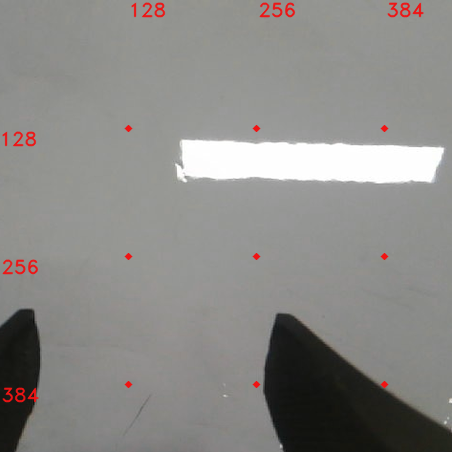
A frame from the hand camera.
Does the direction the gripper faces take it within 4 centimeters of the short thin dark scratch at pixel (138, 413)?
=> no
